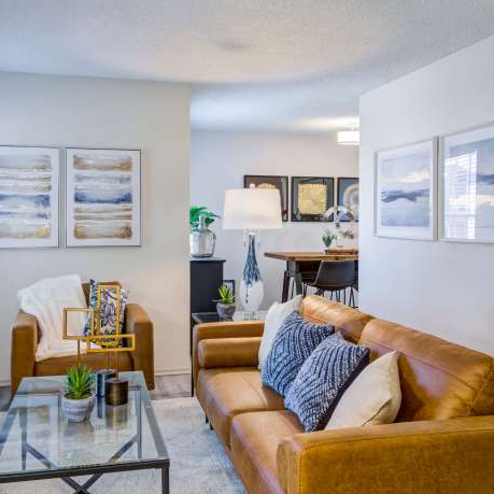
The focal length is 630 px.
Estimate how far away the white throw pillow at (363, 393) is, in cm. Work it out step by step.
Endpoints: (389, 351), (388, 424)
Physical size ≈ 26.2 cm
Size in pixels = √((389 - 388)² + (424 - 351)²) = 73 px
Distance = focal length × physical size / size in pixels = 630 × 26.2 / 73 = 226.1 cm
